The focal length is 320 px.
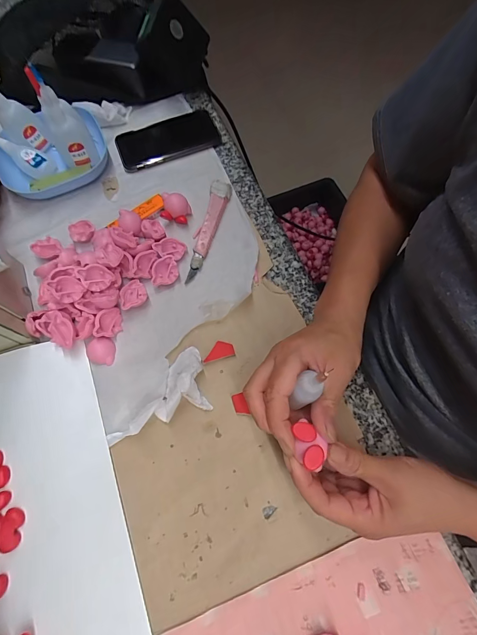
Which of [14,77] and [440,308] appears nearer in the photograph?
[440,308]

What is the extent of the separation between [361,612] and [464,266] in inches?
11.25

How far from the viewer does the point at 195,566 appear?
0.273 metres

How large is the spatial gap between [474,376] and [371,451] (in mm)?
112

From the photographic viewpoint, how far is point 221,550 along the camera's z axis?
27.7 cm

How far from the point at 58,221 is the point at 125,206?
0.083 metres

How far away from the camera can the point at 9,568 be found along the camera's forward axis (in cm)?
26.2

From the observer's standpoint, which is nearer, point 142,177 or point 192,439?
point 192,439

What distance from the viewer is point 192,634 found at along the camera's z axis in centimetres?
25.6

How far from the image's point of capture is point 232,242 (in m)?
0.384

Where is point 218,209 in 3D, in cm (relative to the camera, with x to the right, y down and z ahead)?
(-2.5, -13.3, 39.6)

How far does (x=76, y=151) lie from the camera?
414mm

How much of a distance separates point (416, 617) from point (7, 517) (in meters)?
0.342

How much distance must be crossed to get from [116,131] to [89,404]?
383 mm

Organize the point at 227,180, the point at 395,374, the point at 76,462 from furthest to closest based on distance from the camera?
1. the point at 227,180
2. the point at 395,374
3. the point at 76,462

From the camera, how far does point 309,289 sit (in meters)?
0.365

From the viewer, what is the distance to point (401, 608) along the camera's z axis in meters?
0.259

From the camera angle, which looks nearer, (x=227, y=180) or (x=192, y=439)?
(x=192, y=439)

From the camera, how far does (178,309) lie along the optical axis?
1.176ft

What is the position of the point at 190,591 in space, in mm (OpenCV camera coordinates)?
(-40, 226, 266)

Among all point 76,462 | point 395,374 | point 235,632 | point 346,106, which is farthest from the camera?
point 346,106

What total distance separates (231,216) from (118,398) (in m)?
0.248

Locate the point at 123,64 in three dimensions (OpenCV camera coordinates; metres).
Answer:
(-0.157, -0.347, 0.442)
